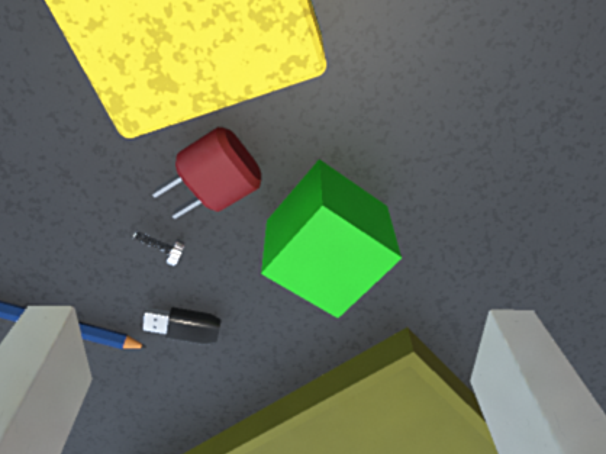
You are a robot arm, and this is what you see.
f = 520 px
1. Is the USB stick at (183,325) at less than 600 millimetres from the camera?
Yes.
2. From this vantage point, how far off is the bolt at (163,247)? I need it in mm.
241 millimetres.
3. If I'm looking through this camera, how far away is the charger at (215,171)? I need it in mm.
207 millimetres.
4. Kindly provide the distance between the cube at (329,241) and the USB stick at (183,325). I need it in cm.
10.5 centimetres.
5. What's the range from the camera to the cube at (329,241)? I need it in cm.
20.1 centimetres.
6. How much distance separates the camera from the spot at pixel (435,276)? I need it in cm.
26.1 centimetres.
